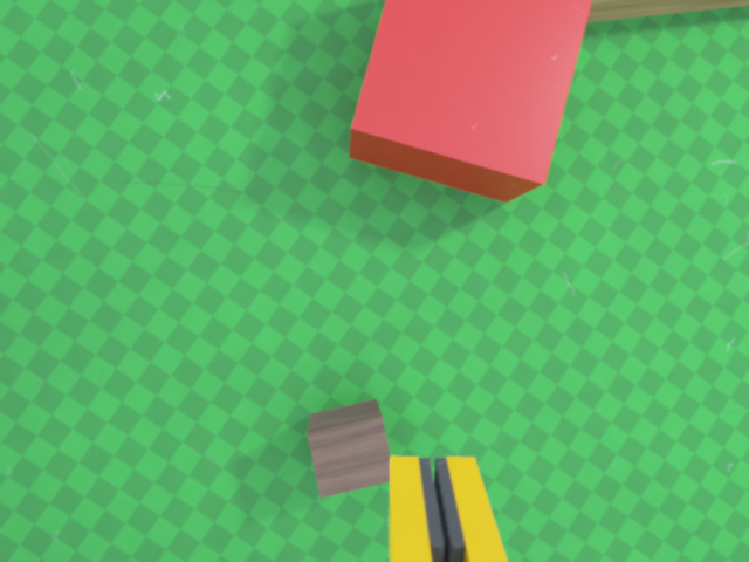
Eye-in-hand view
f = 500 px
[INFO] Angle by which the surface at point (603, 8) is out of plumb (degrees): 0
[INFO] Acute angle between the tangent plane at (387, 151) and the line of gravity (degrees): 0
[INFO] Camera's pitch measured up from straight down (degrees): 4
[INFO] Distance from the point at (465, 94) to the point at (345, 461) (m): 0.14
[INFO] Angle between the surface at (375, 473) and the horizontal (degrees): 0
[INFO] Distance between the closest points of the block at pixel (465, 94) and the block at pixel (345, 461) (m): 0.10
